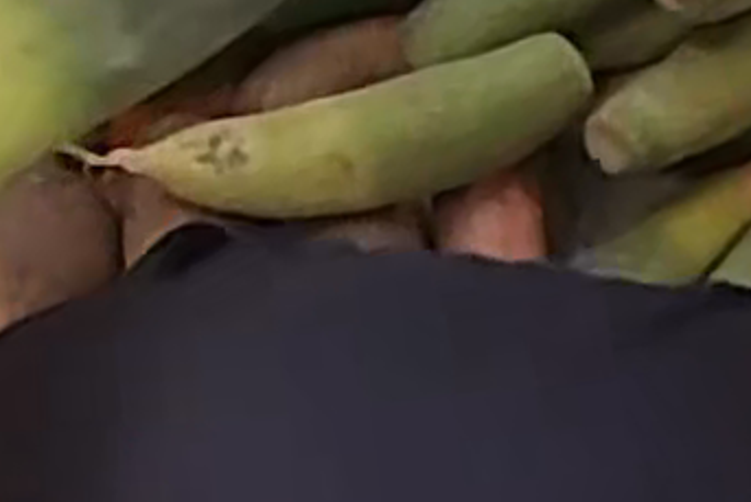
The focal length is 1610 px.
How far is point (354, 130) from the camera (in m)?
0.756
